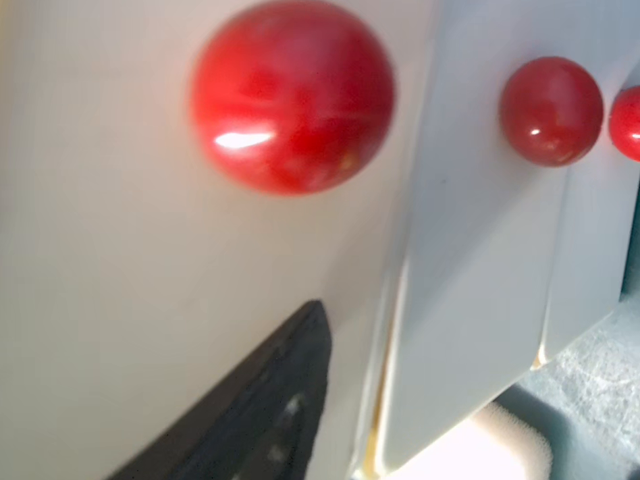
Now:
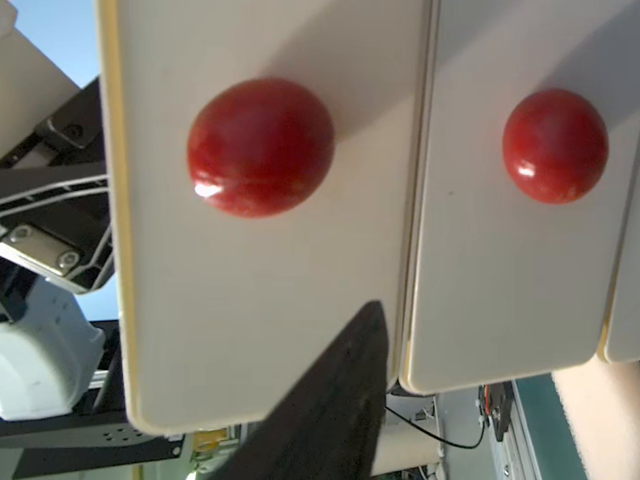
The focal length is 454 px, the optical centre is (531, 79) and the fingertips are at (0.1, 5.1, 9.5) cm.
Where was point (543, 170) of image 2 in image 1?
[555, 127]
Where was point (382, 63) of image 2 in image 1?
[409, 10]
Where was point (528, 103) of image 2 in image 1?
[527, 69]
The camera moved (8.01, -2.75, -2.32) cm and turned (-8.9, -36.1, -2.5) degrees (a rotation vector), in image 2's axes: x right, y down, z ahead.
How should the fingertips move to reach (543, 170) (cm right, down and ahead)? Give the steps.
Match in image 1: (555, 127)
Lens distortion: small
With the camera's turn undone = (555, 127) rotated by (8.9, 36.1, 2.5) degrees = (898, 66)
Disparity in x = 898 - 543 = 355 px
Pixels from centre = 898 - 531 = 367 px
Depth = (focal length * move right - pixels from centre * move ahead) / disparity = (454 * 8.01 - 367 * (-2.32)) / 355 = (3636.54 - (-851.44)) / 355 = 4487.98 / 355 = 12.6 cm
Right of the camera = (x - centre x) * depth / focal length = (543 - 531) * 12.6 / 454 = 0.3 cm
Down from the camera = (y - centre y) * depth / focal length = (170 - 79) * 12.6 / 454 = 2.5 cm
Offset = (right, down, depth) - fingertips = (0.3, 2.5, 12.6) - (0.1, 5.1, 9.5) = (0.2, -2.6, 3.1) cm
Would closing now pinch that exact spot? no
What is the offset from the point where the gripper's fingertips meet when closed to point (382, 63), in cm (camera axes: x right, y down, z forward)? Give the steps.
Match in image 1: (409, 10)
Lens distortion: small
With the camera's turn undone = (409, 10) rotated by (8.9, 36.1, 2.5) degrees = (713, -70)
Disparity in x = 713 - 382 = 331 px
Pixels from centre = 713 - 531 = 182 px
Depth = (focal length * move right - pixels from centre * move ahead) / disparity = (454 * 8.01 - 182 * (-2.32)) / 331 = (3636.54 - (-422.24)) / 331 = 4058.78 / 331 = 12.3 cm
Right of the camera = (x - centre x) * depth / focal length = (382 - 531) * 12.3 / 454 = -4.0 cm
Down from the camera = (y - centre y) * depth / focal length = (63 - 79) * 12.3 / 454 = -0.4 cm
Offset = (right, down, depth) - fingertips = (-4.0, -0.4, 12.3) - (0.1, 5.1, 9.5) = (-4.1, -5.5, 2.8) cm
Would closing now pinch that exact spot? no
